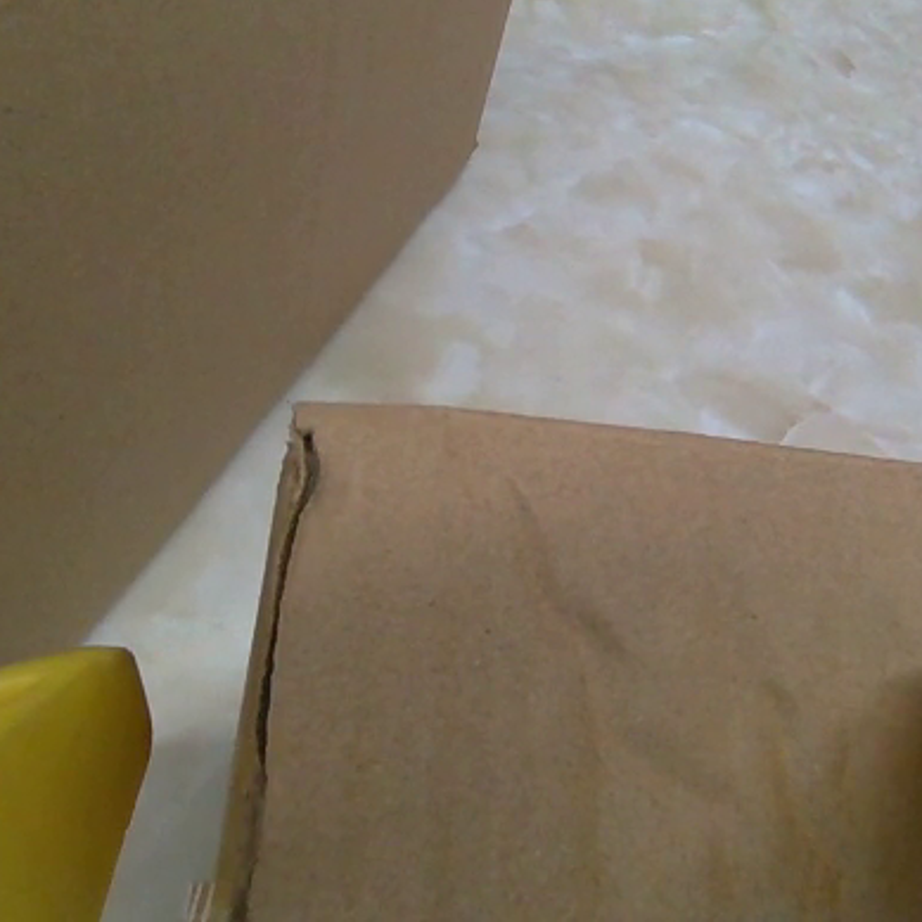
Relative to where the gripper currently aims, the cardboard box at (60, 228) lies 0.063 m left and 0.034 m up.
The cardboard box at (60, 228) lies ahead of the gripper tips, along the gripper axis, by 0.047 m.
